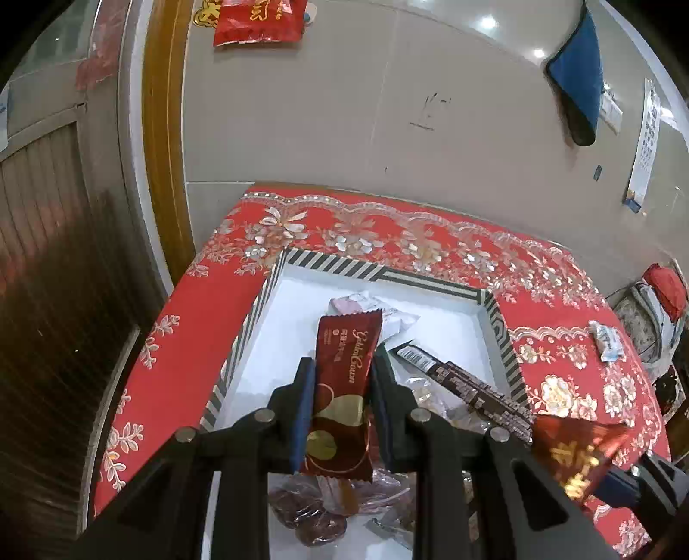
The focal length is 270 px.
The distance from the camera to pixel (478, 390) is 159 mm.
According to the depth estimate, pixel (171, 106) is 307 mm from the camera.
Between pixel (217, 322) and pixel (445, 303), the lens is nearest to pixel (217, 322).
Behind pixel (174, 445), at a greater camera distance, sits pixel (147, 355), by 115 mm.
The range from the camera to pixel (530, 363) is 238 mm.
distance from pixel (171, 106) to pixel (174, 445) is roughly 527 mm
